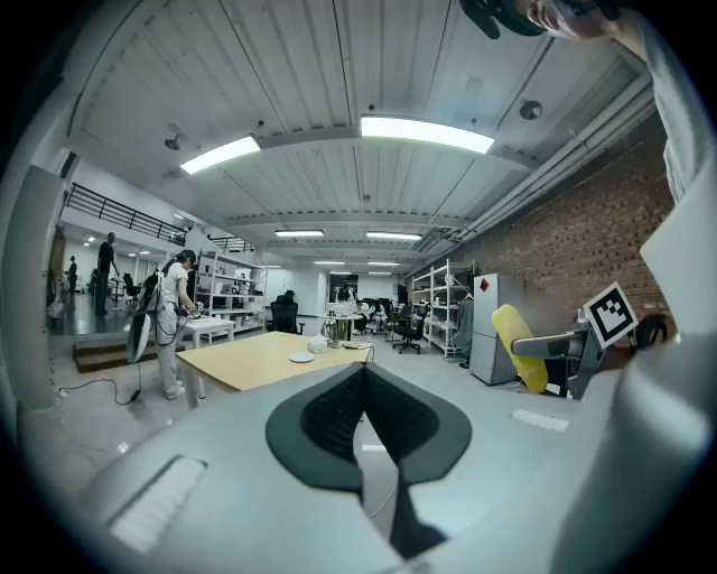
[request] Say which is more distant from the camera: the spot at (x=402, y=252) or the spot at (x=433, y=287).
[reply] Seen from the camera, of the spot at (x=402, y=252) and the spot at (x=433, y=287) the further one is the spot at (x=402, y=252).
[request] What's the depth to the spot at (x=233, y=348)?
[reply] From the lens, the spot at (x=233, y=348) is about 0.93 m away.
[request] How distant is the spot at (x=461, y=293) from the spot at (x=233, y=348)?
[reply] The straight-line distance between the spot at (x=233, y=348) and the spot at (x=461, y=293) is 4.11 m.
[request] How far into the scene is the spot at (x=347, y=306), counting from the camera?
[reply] The spot at (x=347, y=306) has a depth from the camera of 3.39 m.
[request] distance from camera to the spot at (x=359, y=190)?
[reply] Judging by eye, the spot at (x=359, y=190) is 2.53 m from the camera.
